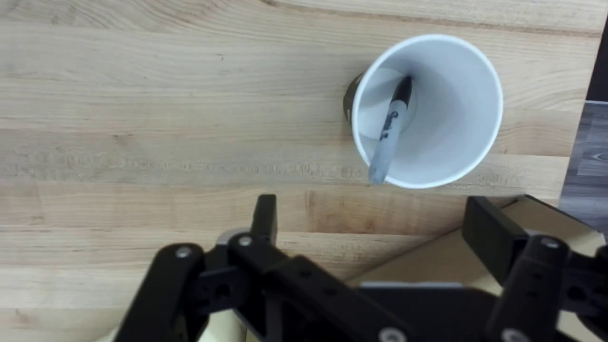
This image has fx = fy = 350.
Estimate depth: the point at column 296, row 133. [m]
approx. 0.303 m
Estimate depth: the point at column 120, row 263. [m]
approx. 0.322 m
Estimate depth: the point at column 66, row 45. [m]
approx. 0.272 m
